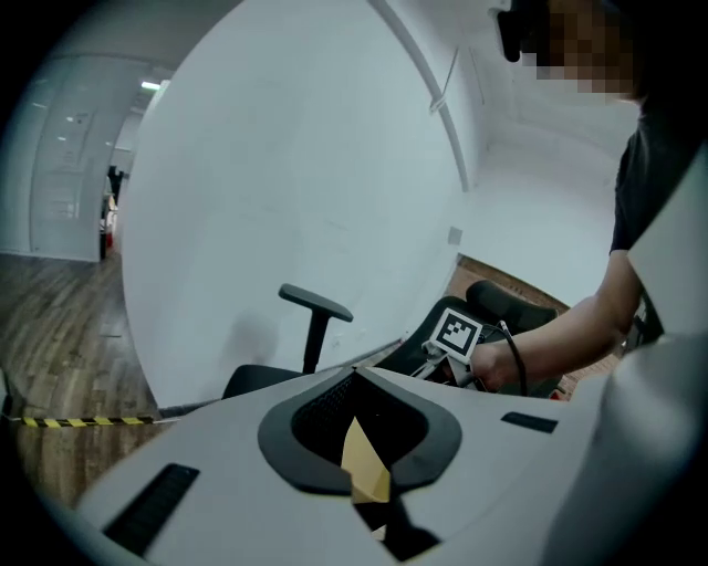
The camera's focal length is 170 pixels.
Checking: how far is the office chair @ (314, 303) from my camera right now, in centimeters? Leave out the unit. 50.7
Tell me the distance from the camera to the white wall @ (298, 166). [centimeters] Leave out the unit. 51.3
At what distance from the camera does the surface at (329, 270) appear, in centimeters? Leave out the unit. 82.8
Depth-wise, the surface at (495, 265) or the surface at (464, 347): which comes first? surface at (464, 347)
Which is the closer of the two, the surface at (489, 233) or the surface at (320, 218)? surface at (320, 218)
